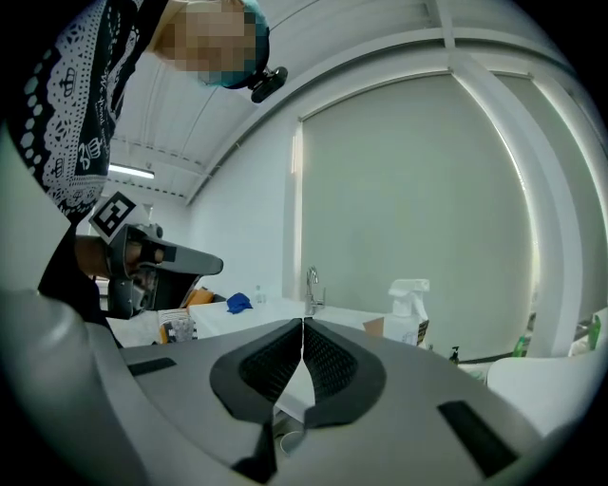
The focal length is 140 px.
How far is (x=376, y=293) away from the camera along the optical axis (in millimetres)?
751

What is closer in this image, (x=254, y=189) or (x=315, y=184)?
(x=315, y=184)

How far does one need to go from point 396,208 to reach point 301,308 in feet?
2.632

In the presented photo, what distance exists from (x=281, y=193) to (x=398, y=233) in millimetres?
857

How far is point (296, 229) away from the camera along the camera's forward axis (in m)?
1.107

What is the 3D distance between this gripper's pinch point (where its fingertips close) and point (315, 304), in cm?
64.5

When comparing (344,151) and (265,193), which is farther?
(265,193)

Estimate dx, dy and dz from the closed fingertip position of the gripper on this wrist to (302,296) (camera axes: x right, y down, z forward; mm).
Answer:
(1, 316, 933)

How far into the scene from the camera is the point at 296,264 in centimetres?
107.3

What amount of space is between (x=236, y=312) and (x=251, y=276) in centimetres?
47.2

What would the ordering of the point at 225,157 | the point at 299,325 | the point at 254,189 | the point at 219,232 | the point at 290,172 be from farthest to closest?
the point at 225,157 → the point at 219,232 → the point at 254,189 → the point at 290,172 → the point at 299,325

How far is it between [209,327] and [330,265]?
29.98 inches

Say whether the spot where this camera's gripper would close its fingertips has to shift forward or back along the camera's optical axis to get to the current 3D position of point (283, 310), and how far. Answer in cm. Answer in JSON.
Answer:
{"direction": "forward", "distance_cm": 69.7}

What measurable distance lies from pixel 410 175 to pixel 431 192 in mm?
163

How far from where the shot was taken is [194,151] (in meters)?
1.923

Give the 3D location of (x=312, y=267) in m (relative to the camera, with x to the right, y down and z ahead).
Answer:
(0.041, 0.091, 0.658)

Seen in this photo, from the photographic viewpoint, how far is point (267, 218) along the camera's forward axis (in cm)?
112.0

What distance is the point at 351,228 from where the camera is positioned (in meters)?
0.886

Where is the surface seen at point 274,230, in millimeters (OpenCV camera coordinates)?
(-221, -133, 1052)

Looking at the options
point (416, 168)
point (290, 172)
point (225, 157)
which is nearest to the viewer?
point (416, 168)

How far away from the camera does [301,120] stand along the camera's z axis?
1271 mm

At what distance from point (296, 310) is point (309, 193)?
2.887 ft

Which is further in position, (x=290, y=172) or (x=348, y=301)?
(x=290, y=172)

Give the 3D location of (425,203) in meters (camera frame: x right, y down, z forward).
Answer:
(0.684, -0.250, 0.637)

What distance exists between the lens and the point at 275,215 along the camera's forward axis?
106.0 cm

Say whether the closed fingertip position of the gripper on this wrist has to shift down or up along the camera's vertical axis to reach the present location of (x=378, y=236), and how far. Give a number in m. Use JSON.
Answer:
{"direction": "up", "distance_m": 0.118}

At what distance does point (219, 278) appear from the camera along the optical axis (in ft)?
5.128
